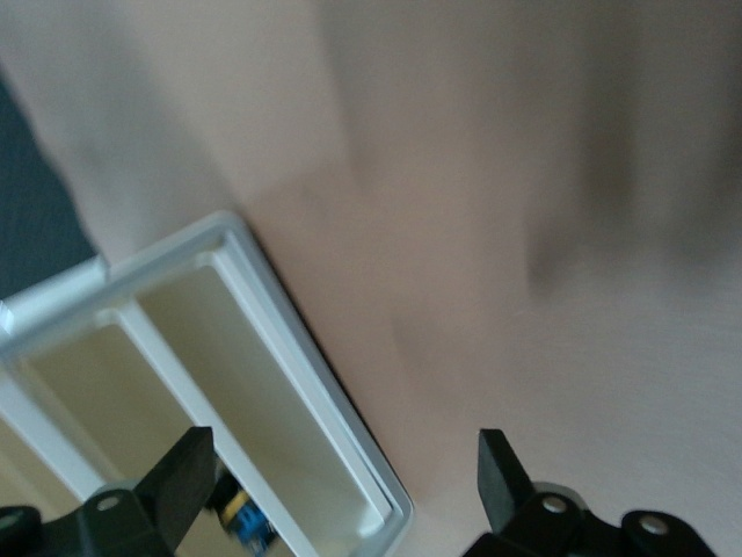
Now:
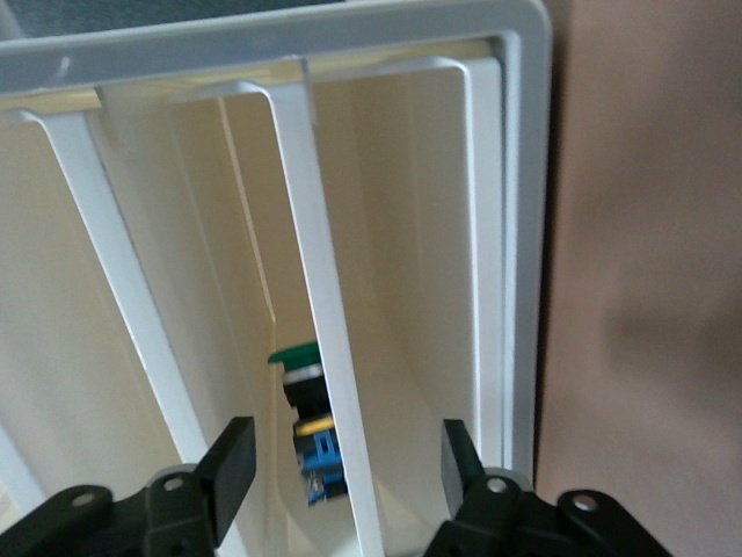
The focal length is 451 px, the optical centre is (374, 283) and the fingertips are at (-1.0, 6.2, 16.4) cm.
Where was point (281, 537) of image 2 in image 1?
out of view
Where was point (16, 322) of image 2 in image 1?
out of view
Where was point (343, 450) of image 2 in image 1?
[262, 505]
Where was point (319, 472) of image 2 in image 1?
[253, 536]
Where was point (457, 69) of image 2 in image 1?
[209, 266]
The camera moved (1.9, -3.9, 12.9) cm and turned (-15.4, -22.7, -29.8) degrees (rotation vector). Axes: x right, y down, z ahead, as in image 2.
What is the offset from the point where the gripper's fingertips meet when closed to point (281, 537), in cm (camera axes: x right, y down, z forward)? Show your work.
Match in image 1: out of view, so can't triangulate
Depth ≈ 25.7 cm
Right of the camera ≈ -5.4 cm
Down from the camera ≈ 14.6 cm
From the fingertips = (right, down, depth) - fingertips = (-5.4, 14.6, 25.7) - (-1.0, 6.2, 16.4) = (-4.4, 8.4, 9.3) cm
Between the fingers? no
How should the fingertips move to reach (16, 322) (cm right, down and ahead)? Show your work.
Match in image 1: out of view, so can't triangulate
Depth ≈ 18.4 cm
Right of the camera ≈ -14.8 cm
Down from the camera ≈ 1.6 cm
From the fingertips = (right, down, depth) - fingertips = (-14.8, 1.6, 18.4) - (-1.0, 6.2, 16.4) = (-13.8, -4.6, 2.0) cm
Between the fingers? no
